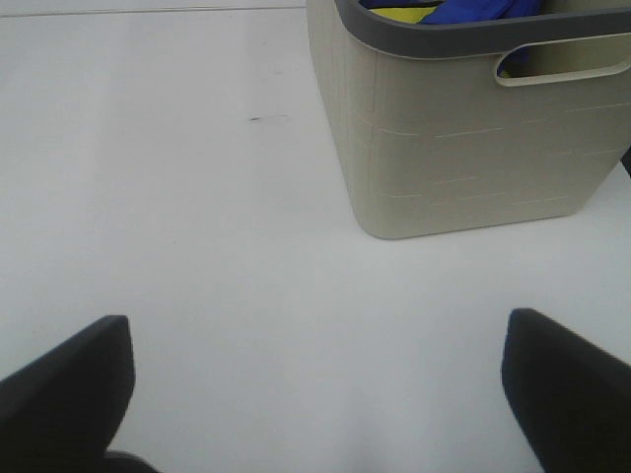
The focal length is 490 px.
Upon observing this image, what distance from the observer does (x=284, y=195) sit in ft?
1.54

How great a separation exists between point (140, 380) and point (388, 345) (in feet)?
0.60

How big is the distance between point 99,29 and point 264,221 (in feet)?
1.28

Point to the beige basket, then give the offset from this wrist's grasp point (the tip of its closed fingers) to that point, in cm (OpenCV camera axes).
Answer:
(463, 138), offset (10.2, -8.7, 22.2)

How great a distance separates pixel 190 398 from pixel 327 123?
311 millimetres

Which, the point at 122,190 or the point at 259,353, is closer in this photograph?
the point at 259,353

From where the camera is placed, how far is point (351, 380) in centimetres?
36.0

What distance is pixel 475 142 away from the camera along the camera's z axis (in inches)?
13.68

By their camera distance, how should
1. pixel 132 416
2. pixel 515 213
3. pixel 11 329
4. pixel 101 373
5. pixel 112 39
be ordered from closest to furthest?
pixel 101 373
pixel 132 416
pixel 11 329
pixel 515 213
pixel 112 39

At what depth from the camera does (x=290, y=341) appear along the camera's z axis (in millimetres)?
378

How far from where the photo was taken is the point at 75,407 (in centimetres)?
9.2

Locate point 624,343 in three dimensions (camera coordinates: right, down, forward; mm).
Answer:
(237, 95, 382)

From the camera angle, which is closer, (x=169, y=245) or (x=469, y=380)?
(x=469, y=380)

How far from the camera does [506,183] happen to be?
0.40 meters

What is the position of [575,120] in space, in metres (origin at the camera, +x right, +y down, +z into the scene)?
(0.181, -0.069, 0.347)

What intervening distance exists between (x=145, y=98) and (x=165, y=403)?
1.144ft

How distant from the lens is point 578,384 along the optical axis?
0.294ft

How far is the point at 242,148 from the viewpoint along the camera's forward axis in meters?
0.51
